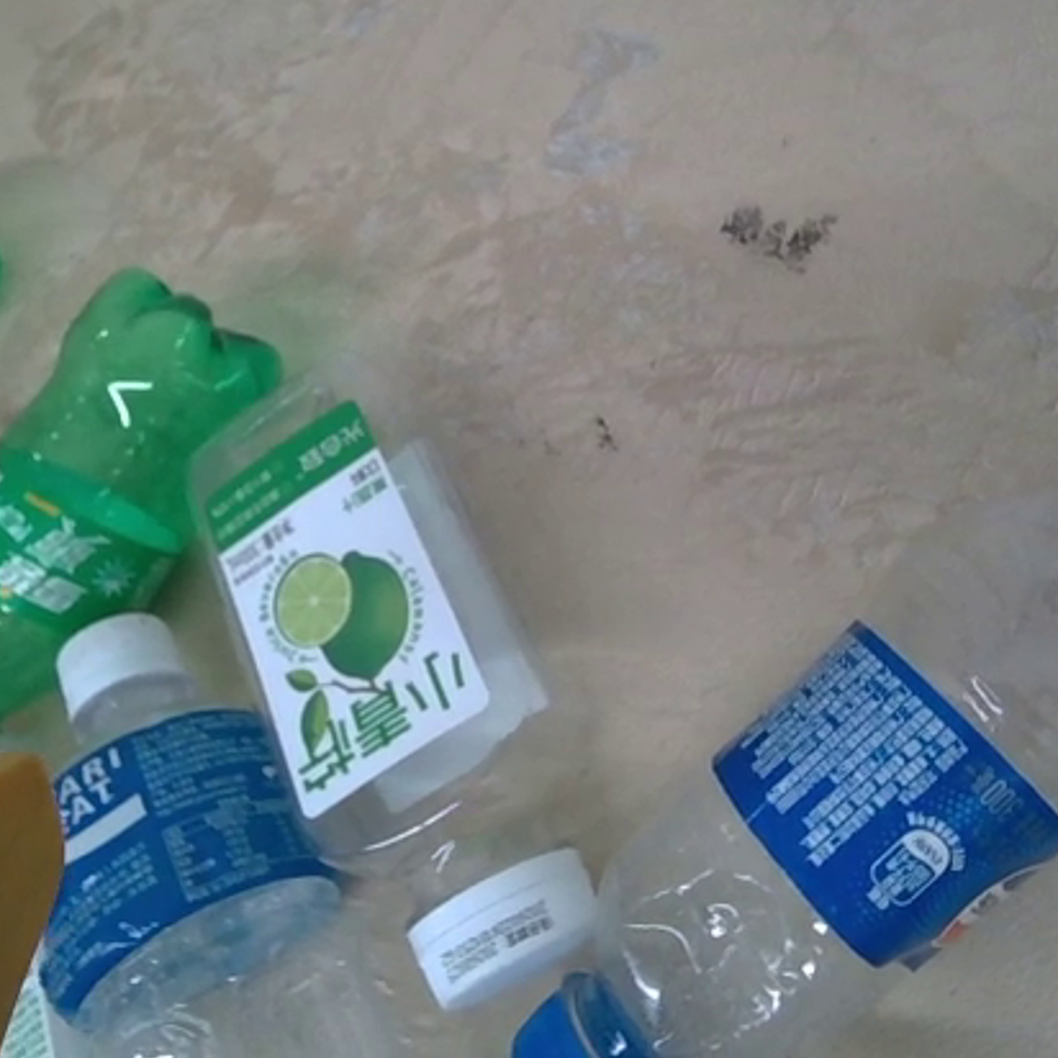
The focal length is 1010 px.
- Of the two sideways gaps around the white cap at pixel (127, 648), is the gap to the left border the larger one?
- No
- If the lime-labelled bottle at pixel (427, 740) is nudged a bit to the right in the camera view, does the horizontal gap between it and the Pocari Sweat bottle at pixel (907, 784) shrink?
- Yes
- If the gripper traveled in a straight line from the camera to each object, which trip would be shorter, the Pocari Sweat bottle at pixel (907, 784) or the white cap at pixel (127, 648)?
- The Pocari Sweat bottle
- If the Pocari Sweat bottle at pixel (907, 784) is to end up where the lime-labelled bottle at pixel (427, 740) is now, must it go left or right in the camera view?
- Left
